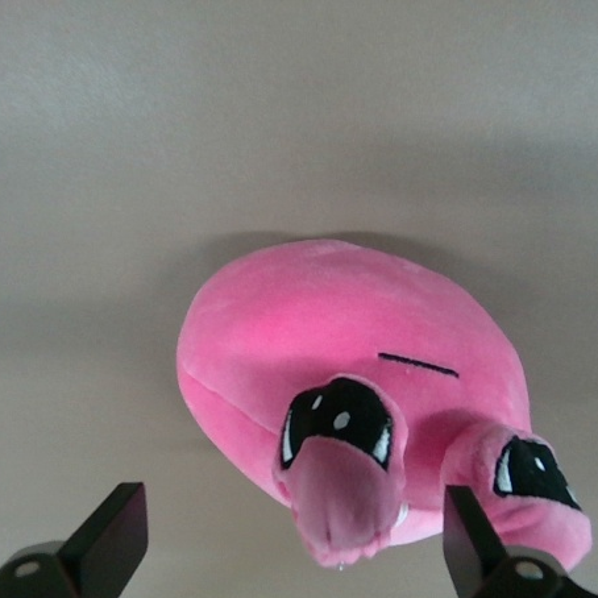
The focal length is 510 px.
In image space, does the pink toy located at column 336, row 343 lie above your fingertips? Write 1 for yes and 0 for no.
1
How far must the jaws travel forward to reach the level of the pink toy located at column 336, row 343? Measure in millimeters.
about 45 millimeters
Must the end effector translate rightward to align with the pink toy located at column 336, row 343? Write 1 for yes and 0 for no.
1
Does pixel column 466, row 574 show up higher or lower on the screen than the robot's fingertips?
lower
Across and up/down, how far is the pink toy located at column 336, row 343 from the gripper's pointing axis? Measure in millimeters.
right: 14 millimeters; up: 50 millimeters
